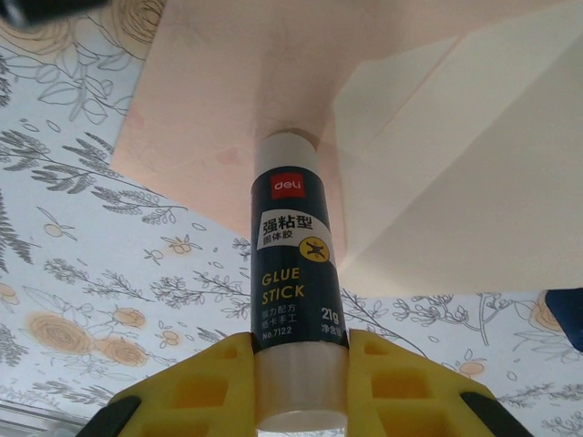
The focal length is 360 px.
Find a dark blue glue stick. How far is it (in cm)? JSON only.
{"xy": [293, 264], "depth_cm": 9.2}
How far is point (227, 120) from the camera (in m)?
0.13
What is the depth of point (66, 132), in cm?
14.2
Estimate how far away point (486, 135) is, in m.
0.13
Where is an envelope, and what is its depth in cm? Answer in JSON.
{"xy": [210, 91], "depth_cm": 12.7}
